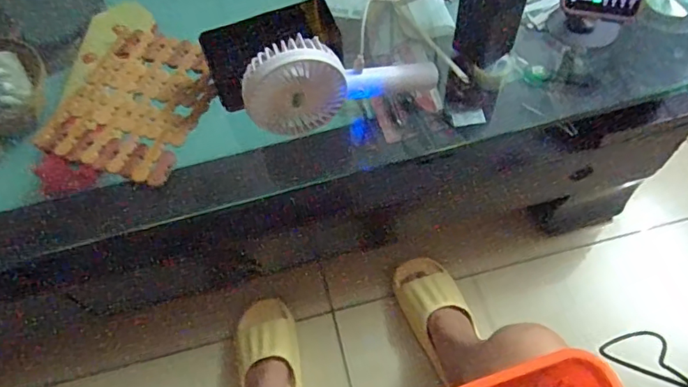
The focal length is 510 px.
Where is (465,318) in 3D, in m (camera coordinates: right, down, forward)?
(0.208, 0.214, 0.874)

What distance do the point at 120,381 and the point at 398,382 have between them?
1.537 ft

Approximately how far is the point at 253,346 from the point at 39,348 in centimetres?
32.8

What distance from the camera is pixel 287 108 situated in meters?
0.522

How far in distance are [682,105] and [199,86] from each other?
26.53 inches

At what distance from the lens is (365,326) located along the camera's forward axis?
94.4 centimetres

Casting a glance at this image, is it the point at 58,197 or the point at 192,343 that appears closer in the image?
the point at 58,197

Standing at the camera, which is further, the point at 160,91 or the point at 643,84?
the point at 643,84

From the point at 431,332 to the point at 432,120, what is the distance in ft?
1.179

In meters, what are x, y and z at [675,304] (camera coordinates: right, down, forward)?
(0.819, 0.275, 1.265)

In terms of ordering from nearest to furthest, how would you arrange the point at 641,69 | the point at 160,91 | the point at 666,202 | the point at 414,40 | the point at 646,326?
the point at 160,91 < the point at 641,69 < the point at 414,40 < the point at 666,202 < the point at 646,326

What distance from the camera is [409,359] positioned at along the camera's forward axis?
888mm

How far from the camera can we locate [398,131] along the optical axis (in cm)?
77.7

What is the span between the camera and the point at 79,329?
0.830 m

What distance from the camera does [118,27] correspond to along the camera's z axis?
0.909 meters

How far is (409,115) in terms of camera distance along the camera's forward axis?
30.24 inches

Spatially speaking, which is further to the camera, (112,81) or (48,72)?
(48,72)

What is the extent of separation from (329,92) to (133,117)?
23.4cm

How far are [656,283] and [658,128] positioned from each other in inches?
26.06

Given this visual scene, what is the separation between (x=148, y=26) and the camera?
3.060 feet

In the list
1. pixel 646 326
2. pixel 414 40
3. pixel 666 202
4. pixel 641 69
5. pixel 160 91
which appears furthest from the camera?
pixel 646 326

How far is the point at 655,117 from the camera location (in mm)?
775

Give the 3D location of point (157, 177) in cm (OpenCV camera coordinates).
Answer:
(-19.3, -1.7, 53.0)
